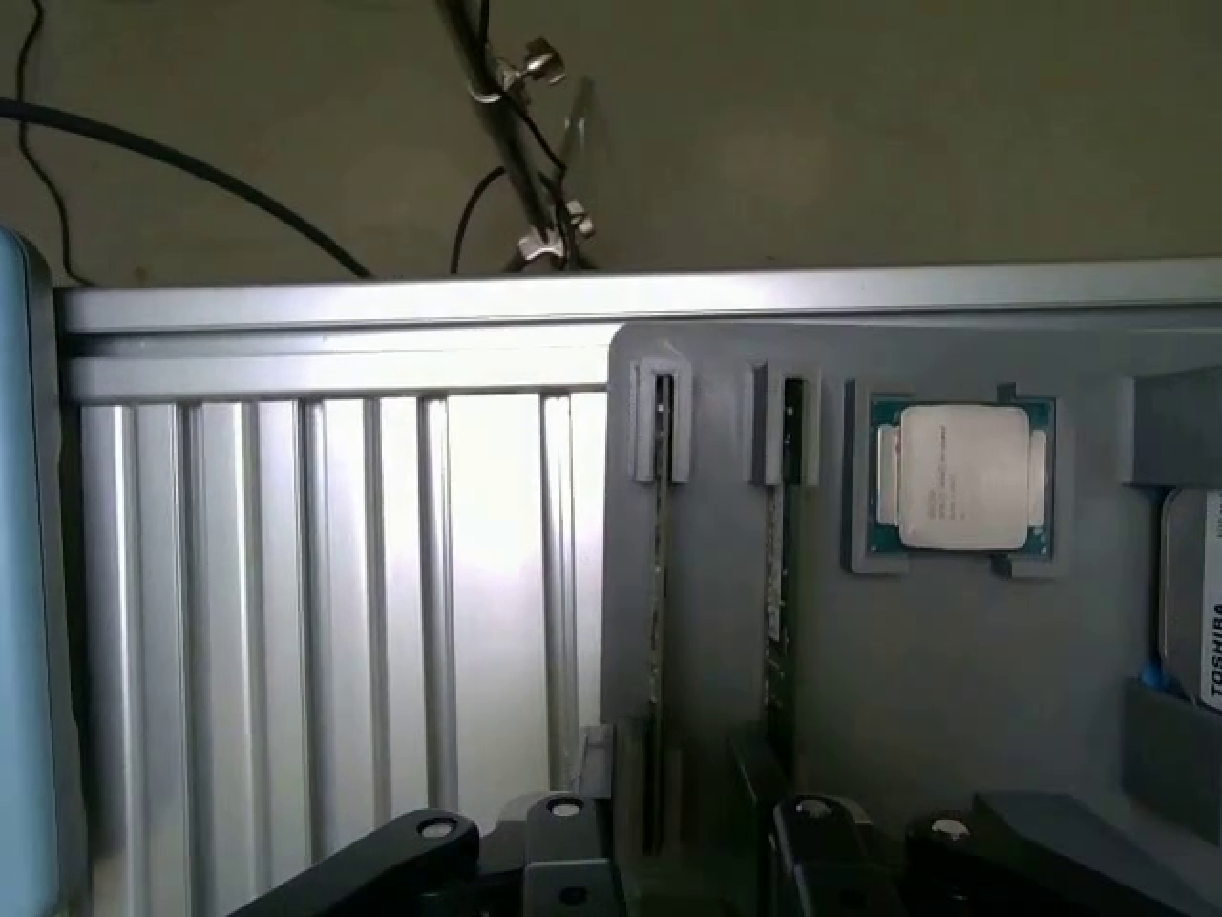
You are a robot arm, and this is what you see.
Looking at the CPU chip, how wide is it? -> approximately 2.0 inches
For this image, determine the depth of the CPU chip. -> approximately 8.5 inches
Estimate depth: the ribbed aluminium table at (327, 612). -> approximately 9.7 inches
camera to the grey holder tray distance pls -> approximately 9.1 inches
